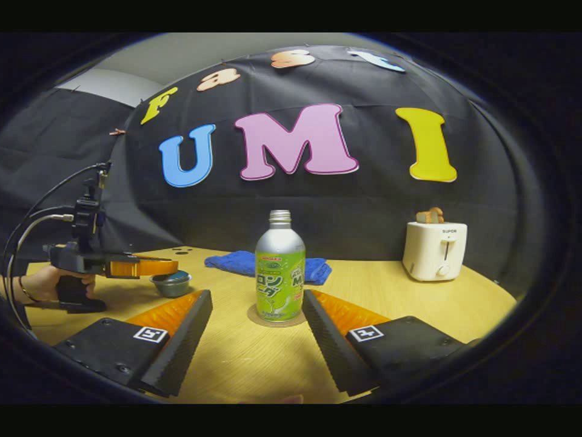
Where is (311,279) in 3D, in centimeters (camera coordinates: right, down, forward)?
(4.8, 14.8, 40.0)

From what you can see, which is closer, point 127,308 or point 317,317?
point 317,317

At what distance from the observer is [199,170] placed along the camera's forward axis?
58.5 cm

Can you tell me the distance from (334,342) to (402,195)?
53.7cm

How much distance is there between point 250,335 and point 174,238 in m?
0.626

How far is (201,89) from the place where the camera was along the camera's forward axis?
530 millimetres

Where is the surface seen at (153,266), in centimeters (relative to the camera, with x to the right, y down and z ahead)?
(-21.3, 8.7, 23.9)

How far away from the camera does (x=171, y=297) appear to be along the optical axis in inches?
10.89

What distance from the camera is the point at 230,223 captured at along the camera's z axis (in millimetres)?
620

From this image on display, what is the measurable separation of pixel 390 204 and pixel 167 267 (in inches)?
22.62

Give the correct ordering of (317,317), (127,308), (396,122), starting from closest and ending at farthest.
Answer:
1. (317,317)
2. (127,308)
3. (396,122)

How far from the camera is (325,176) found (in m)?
0.533

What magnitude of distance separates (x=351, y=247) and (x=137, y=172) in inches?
35.35

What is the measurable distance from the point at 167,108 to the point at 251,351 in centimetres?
89.3

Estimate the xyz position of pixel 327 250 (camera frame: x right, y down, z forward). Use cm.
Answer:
(11.6, 11.2, 58.8)

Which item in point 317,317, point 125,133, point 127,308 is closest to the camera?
point 317,317

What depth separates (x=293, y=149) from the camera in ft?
1.731

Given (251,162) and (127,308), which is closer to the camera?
(127,308)

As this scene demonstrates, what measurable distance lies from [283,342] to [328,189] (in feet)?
1.473

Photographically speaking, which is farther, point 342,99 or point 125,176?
point 125,176

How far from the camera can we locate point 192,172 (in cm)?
58.8

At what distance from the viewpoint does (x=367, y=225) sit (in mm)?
544

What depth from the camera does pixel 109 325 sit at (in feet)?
0.169
